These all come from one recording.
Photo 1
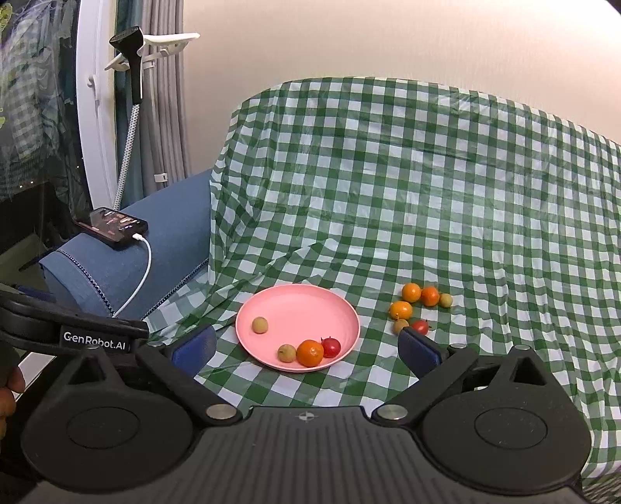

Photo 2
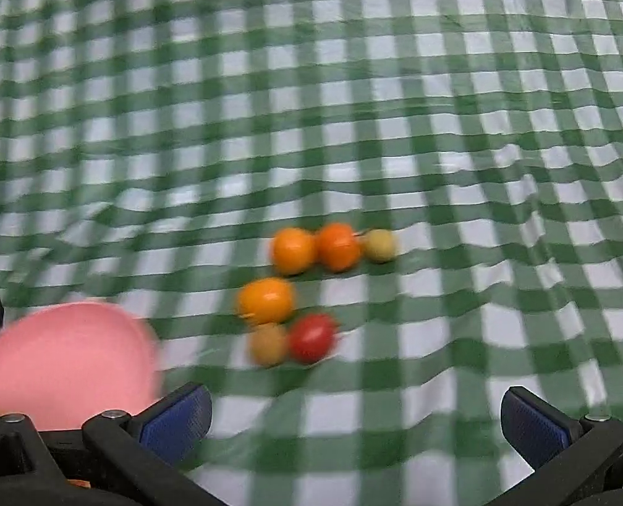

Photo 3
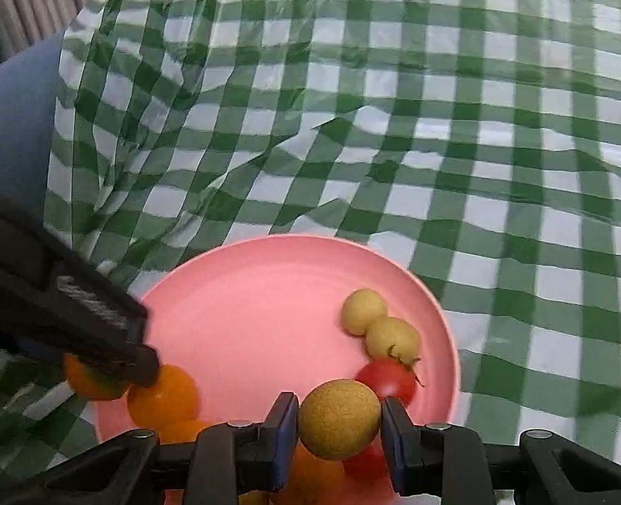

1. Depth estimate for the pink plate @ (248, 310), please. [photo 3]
Its depth is about 27.8 cm.
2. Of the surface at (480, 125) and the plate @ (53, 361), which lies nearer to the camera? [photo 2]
The plate @ (53, 361) is closer to the camera.
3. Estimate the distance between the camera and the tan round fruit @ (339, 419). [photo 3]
Roughly 12.4 cm from the viewpoint.
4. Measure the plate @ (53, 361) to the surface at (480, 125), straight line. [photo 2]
The distance is about 49.1 cm.
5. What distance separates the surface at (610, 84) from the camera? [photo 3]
It's 37.1 cm away.
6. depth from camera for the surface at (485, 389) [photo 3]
Maybe 22.0 cm.
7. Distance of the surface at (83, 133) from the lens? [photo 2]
Its depth is about 53.3 cm.
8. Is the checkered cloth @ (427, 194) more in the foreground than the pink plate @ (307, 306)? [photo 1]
no
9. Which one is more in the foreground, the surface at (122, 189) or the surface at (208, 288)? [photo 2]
I'd say the surface at (208, 288).
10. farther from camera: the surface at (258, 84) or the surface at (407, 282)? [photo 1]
The surface at (258, 84), by depth.
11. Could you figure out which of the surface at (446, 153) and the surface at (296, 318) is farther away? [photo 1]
The surface at (446, 153) sits farther back.
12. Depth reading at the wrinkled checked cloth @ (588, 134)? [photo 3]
That's 36.7 cm.
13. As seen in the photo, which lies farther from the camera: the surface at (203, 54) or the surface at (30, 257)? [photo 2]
The surface at (203, 54) is farther.
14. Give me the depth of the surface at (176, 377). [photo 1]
6.9 cm, roughly.
